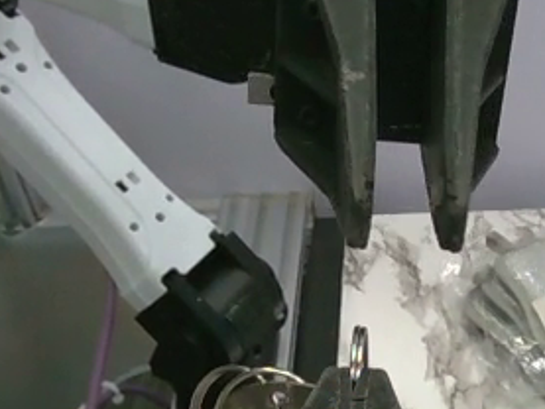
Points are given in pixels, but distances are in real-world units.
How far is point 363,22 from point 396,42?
0.155 ft

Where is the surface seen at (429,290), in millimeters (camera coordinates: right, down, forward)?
(141, 77, 681)

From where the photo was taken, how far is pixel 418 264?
71.5cm

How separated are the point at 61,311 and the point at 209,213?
0.594 ft

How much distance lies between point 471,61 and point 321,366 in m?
0.476

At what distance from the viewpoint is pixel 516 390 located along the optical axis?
0.573 m

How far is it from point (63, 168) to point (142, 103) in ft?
0.999

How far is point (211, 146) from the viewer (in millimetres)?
811

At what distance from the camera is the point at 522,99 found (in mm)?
733

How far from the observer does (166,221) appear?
0.513 m

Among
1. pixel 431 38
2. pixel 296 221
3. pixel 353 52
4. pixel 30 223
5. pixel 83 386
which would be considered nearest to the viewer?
pixel 353 52

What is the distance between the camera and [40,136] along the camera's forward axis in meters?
0.493

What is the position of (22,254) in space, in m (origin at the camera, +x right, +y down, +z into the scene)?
(-0.243, 0.051, 0.803)

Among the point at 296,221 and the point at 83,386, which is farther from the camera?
the point at 296,221

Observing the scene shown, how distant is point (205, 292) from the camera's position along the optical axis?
50.6 centimetres

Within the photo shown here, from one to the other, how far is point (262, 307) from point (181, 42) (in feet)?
0.713

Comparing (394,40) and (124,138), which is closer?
(394,40)

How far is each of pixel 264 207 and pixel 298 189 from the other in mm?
42

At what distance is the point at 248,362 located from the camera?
0.525m

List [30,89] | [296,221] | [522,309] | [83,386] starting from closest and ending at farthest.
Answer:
[30,89]
[522,309]
[83,386]
[296,221]

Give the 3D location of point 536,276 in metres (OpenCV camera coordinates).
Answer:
(0.208, 0.056, 0.588)

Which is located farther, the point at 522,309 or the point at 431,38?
the point at 522,309

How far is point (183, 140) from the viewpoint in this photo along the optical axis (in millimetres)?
810
